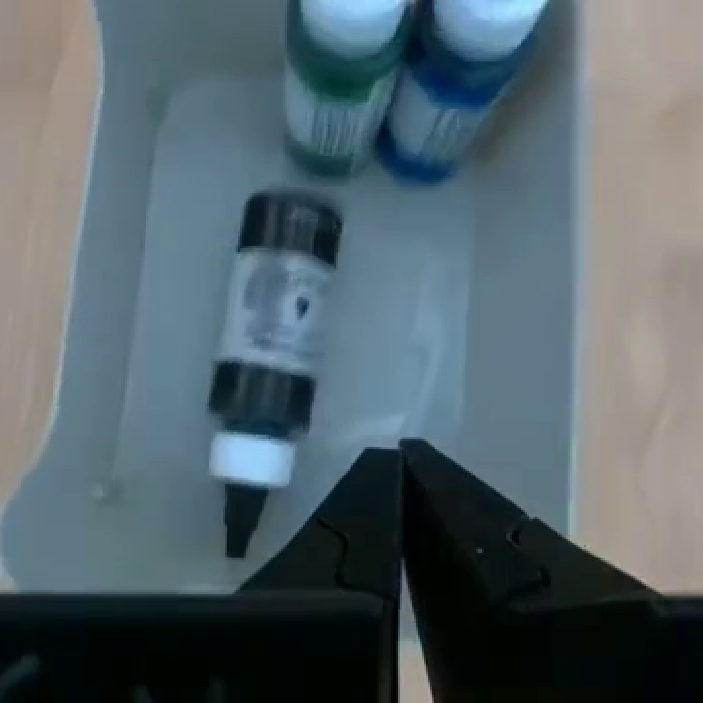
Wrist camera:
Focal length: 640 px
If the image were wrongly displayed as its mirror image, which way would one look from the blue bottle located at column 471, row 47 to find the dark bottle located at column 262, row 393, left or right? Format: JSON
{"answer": "right"}

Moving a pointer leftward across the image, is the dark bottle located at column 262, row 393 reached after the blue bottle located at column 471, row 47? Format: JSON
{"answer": "yes"}

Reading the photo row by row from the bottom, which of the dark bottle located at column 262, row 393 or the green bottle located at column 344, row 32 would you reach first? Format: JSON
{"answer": "the dark bottle"}

